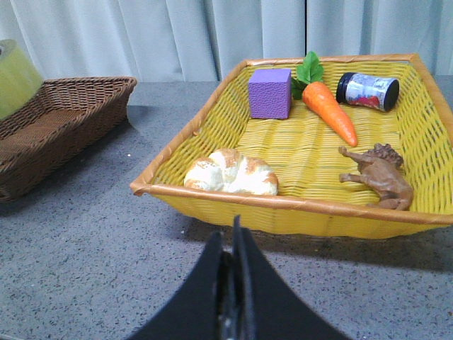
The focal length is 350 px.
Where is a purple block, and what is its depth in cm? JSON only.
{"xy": [270, 85], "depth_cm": 51.6}
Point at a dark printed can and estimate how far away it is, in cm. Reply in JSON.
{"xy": [357, 88], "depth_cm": 52.4}
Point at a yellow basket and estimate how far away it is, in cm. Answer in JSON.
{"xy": [313, 205], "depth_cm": 27.7}
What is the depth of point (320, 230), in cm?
31.1
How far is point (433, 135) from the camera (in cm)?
37.5
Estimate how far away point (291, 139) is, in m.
0.501
